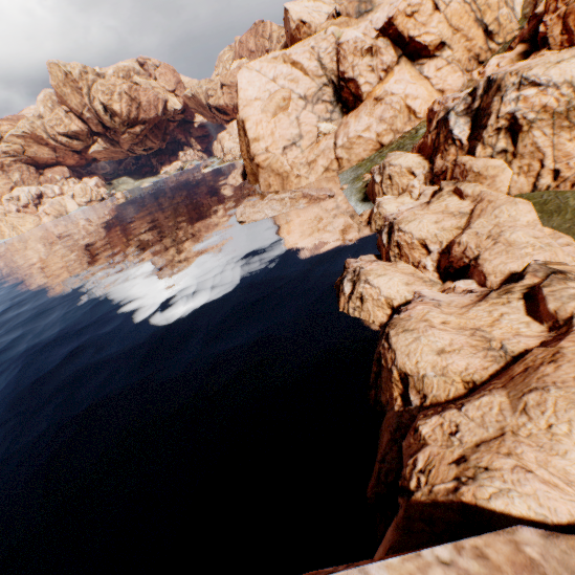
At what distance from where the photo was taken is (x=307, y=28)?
202 ft

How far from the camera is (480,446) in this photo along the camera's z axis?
7407 mm

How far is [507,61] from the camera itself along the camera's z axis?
148 ft

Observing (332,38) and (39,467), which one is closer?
(39,467)

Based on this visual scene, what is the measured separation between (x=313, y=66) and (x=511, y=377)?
6290 centimetres

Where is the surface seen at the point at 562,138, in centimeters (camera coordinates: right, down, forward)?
(1645, -891, 2023)

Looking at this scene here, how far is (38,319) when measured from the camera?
36.2 metres

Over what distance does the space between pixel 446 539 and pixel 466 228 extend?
16.5 meters

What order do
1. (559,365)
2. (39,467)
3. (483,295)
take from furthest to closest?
(39,467) → (483,295) → (559,365)

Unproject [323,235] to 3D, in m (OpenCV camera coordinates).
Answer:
(3.46, -5.17, 32.93)

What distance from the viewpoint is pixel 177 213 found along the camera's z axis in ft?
210

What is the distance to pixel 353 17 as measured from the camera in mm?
58315

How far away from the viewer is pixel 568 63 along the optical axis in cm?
2054

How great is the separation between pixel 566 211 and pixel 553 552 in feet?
65.4

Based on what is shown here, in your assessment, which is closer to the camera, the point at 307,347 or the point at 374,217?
the point at 307,347

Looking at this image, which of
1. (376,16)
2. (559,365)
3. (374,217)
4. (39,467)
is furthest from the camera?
(376,16)

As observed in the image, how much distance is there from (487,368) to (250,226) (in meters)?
35.4

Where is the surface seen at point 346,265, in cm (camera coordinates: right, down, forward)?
(415, -158, 2395)

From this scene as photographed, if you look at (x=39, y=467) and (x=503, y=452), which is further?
(x=39, y=467)

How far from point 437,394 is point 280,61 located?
212 ft

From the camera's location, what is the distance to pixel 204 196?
70968 mm

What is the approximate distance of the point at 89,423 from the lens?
19.1m

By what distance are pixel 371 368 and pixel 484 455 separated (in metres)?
9.42
